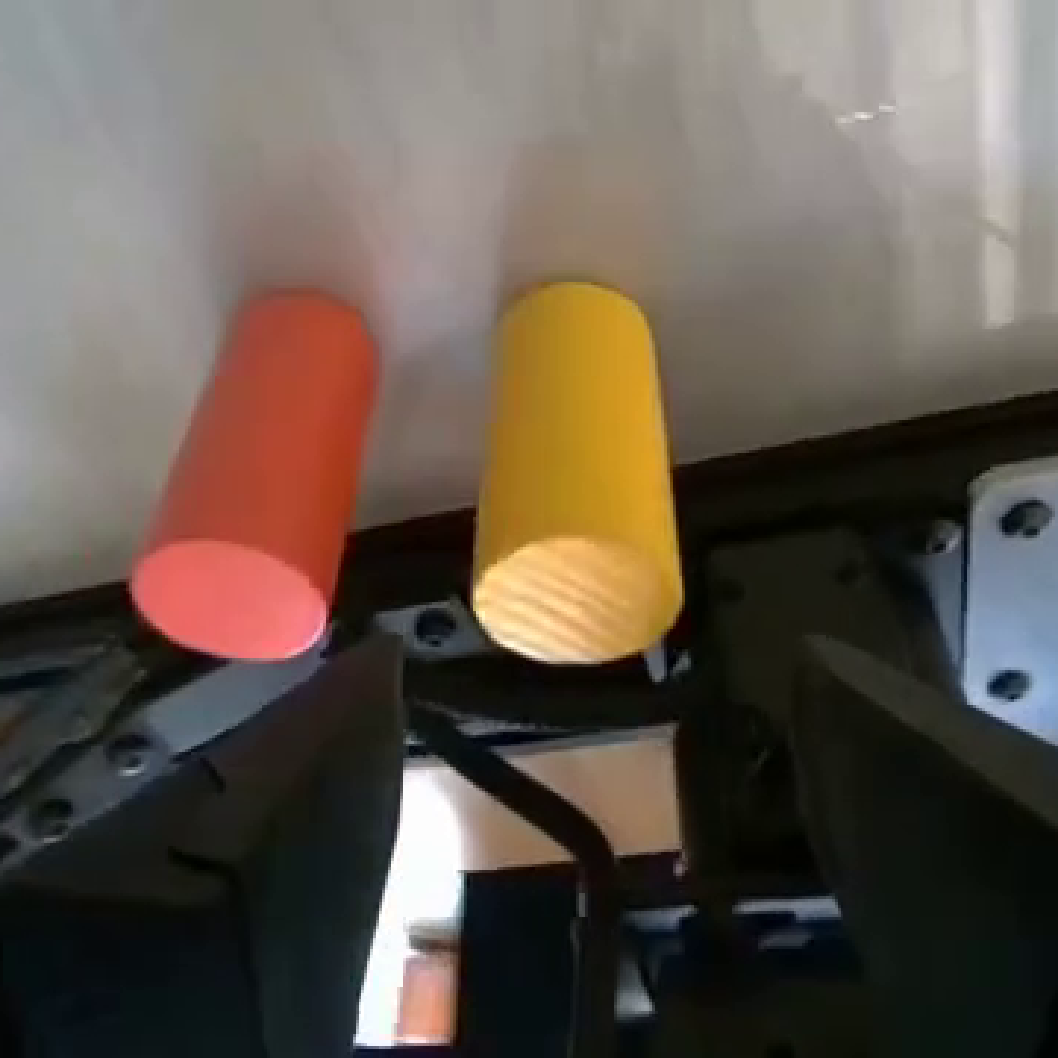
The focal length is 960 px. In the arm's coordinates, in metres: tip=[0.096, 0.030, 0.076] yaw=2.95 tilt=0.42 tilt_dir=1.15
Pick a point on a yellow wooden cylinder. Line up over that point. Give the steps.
Yellow wooden cylinder: pixel (574, 462)
Spot straight below the gripper: (595, 499)
Error right in the image ≈ -0.003 m
Error up in the image ≈ 0.001 m
Image right, in the arm's axes = (cos(yaw), sin(yaw)) = (cos(2.95), sin(2.95)) = (-0.982, 0.190)
Image up, in the arm's axes = (-sin(yaw), cos(yaw)) = (-0.190, -0.982)
Move = error right × image right + error up × image up = -0.003 × (-0.982, 0.190) + 0.001 × (-0.190, -0.982) = (0.003, -0.002) m
New position = tip + move = (0.096, 0.030) + (0.003, -0.002) = (0.099, 0.028) m
Length of the move = √(0.003² + (-0.002)²) = 0.004 m
Lined up to begin with (within 0.02 m)? 0.004 < 0.02, so yes
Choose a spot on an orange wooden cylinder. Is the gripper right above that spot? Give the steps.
Orange wooden cylinder: pixel (263, 477)
Spot straight below the gripper: (595, 499)
Error right in the image ≈ -0.050 m
Error up in the image ≈ -0.005 m, ignoring height (the point only appears above the landing spot because of the viewpoint)
Image right, in the arm's axes = (cos(yaw), sin(yaw)) = (cos(2.95), sin(2.95)) = (-0.982, 0.190)
Image up, in the arm's axes = (-sin(yaw), cos(yaw)) = (-0.190, -0.982)
Move = error right × image right + error up × image up = -0.050 × (-0.982, 0.190) + (-0.005) × (-0.190, -0.982) = (0.050, -0.005) m
New position = tip + move = (0.096, 0.030) + (0.050, -0.005) = (0.146, 0.025) m
Length of the move = √(0.050² + (-0.005)²) = 0.050 m
Lined up (within 0.02 m)? 0.050 ≥ 0.02, so no
